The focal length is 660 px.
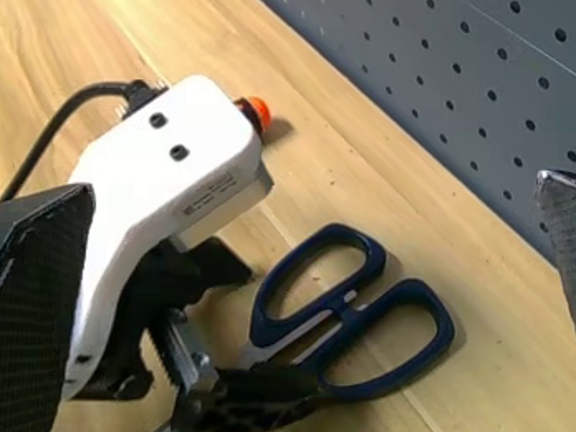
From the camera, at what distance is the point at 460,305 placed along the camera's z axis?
0.32 meters

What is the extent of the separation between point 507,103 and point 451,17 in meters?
0.05

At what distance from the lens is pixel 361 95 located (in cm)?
41.3

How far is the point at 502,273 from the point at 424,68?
117 mm

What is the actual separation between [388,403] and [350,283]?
0.185 feet

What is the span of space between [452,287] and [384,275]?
0.03 m

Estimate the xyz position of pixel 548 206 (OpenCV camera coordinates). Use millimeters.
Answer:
(41, -2, 104)

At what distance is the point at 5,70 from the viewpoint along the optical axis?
43.0 cm

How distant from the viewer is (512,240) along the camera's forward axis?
1.117ft

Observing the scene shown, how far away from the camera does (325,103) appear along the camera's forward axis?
406mm

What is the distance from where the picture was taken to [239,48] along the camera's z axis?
1.451 ft

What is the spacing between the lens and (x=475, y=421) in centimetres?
27.9

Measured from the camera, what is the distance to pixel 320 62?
433 mm

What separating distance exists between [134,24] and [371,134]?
200 millimetres

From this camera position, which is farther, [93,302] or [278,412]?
[278,412]

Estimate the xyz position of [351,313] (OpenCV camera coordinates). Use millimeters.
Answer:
(29, 43, 304)

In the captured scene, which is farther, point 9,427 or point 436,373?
point 436,373

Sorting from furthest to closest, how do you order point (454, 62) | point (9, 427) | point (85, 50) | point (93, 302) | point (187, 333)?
point (85, 50)
point (454, 62)
point (187, 333)
point (93, 302)
point (9, 427)

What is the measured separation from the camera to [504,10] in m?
0.28

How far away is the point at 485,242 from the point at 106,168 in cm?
21.2

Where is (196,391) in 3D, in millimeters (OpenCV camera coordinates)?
(-31, 58, 223)

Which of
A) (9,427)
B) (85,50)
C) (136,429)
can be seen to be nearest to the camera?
(9,427)
